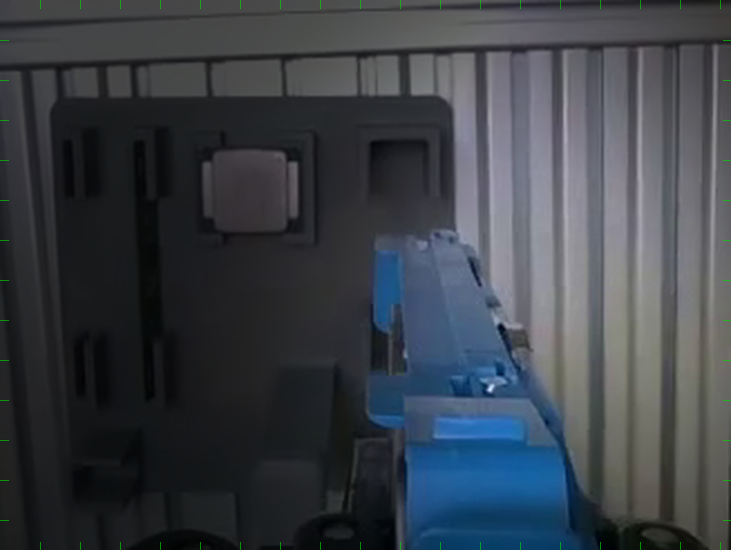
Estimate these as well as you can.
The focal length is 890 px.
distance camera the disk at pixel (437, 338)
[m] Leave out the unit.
0.17
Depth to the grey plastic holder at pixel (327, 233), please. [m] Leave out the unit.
0.46
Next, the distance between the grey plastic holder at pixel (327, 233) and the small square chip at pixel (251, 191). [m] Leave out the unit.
0.05
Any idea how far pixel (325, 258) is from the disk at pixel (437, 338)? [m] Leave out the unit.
0.30
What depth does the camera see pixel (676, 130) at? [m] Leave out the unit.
0.47
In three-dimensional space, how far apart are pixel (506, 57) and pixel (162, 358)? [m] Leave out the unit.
0.24
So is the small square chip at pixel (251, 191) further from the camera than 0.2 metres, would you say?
yes
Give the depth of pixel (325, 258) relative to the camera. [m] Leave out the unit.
0.47
